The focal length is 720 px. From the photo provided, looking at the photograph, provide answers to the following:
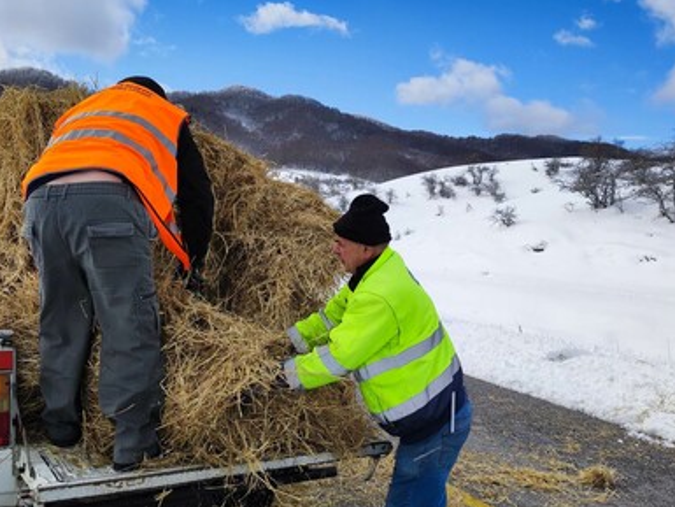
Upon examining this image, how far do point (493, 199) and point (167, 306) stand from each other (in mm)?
33420

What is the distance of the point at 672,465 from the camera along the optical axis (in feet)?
19.1

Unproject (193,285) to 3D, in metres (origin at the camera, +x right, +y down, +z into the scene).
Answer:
(-0.76, 0.17, 3.78)

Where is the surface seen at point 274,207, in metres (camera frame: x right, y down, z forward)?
(-0.39, -0.28, 4.41)

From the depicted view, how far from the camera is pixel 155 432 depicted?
122 inches

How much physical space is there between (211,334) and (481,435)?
369 cm

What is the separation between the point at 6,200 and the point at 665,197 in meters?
24.6

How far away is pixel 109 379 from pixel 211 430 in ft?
1.62

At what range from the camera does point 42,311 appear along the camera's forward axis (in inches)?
126

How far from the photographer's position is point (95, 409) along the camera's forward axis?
3218mm

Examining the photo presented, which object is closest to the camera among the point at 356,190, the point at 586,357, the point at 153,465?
the point at 153,465

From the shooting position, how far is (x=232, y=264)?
166 inches

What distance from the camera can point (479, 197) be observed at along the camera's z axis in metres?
37.0

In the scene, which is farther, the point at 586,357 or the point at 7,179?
the point at 586,357

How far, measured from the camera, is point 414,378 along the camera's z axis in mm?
3069

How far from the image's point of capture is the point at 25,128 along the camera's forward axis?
447 cm

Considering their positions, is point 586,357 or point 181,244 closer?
point 181,244

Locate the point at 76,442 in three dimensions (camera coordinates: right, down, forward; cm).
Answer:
(-119, 86, 323)

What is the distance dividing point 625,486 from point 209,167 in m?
3.73

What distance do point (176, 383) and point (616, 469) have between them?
3961mm

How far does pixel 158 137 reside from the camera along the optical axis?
3.49 m

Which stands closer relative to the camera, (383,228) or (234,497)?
(383,228)

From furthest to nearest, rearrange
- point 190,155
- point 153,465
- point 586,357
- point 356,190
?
point 356,190 → point 586,357 → point 190,155 → point 153,465
